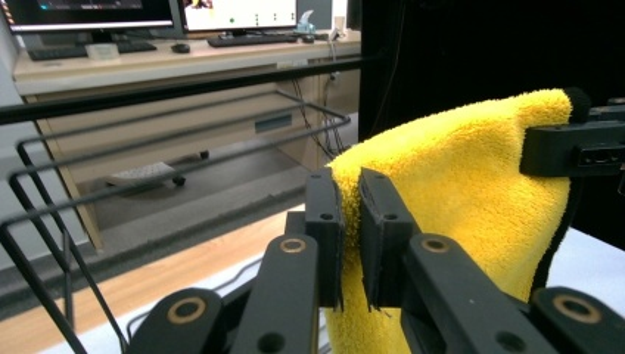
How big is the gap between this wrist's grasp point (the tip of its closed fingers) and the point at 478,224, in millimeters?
78

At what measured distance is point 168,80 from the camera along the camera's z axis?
1.221 metres

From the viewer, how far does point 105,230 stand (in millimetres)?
1443

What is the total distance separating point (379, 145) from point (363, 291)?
0.053 meters

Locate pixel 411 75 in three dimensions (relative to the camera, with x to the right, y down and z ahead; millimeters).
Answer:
(486, -485, 1537)

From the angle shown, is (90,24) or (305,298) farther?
(90,24)

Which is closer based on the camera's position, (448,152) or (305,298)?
(305,298)

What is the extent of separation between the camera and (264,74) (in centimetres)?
113.2

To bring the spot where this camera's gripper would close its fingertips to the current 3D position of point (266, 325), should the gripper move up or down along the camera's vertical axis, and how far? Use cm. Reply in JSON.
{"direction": "down", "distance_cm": 1.6}

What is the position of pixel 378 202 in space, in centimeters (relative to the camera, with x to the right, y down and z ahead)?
(1.7, 0.7, 8.2)

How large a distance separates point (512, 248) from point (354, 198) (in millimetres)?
95

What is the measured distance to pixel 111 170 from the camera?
49.81 inches

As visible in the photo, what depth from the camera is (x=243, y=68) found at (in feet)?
4.561

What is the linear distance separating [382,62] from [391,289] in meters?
1.495

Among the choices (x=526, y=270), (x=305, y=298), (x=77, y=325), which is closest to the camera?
(x=305, y=298)

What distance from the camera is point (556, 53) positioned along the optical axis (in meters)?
1.089

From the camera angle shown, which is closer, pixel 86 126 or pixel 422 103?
pixel 86 126

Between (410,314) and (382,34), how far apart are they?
1511 mm

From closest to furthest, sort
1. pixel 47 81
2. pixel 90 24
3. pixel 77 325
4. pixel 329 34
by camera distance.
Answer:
pixel 77 325 → pixel 47 81 → pixel 90 24 → pixel 329 34

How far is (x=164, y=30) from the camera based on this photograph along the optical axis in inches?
61.85

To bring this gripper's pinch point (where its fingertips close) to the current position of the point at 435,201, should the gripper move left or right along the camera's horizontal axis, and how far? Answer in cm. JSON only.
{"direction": "right", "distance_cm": 4.2}

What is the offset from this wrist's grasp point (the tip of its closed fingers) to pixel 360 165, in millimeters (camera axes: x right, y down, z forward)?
(6, -10, -1)

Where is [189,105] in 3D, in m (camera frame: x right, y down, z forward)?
(-0.510, -0.297, 1.332)

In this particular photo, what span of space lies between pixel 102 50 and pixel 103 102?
433 mm

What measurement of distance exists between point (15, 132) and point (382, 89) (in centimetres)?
140.5

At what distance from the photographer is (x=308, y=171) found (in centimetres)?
193.1

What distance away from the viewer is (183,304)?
57 mm
